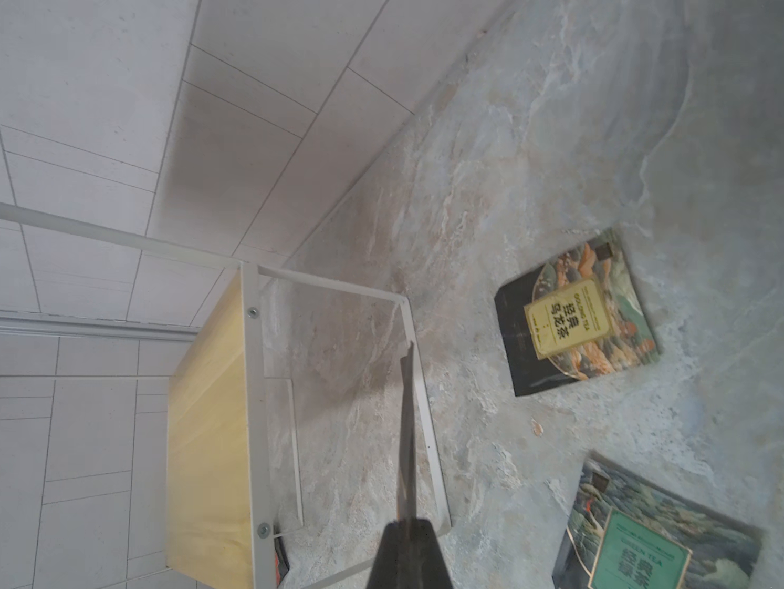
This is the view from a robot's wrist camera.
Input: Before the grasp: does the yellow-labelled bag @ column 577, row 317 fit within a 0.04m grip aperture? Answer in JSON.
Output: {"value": false}
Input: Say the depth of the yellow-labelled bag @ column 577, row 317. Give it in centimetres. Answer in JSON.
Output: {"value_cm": 23.1}
